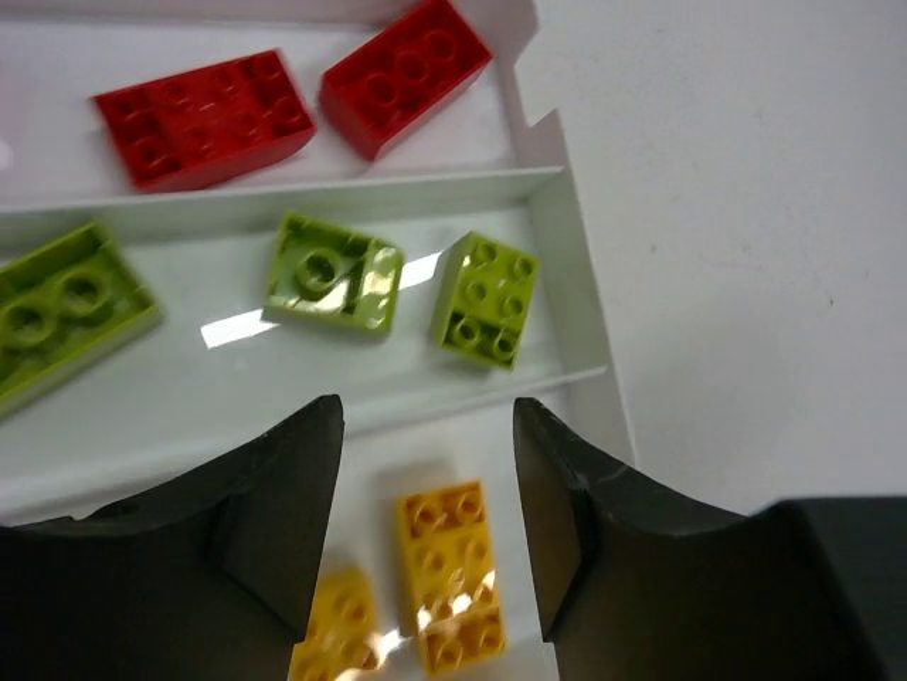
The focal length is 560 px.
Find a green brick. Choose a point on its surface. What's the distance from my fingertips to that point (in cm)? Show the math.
Where the fingertips would meet: at (434, 409), depth ≈ 14.9 cm
Green brick: at (335, 275), depth ≈ 18.9 cm
Forward = object depth − fingertip depth = 18.9 − 14.9 = 4.0 cm
Right of the fingertips ≈ -3.6 cm
Down from the fingertips ≈ -4.1 cm
Distance = √(forward² + right² + down²) = √(4.0² + (-3.6)² + (-4.1)²) = 6.8 cm
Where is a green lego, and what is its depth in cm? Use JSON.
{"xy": [74, 304], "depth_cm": 16.1}
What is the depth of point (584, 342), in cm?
22.2
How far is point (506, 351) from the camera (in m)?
0.21
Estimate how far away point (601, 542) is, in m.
0.07
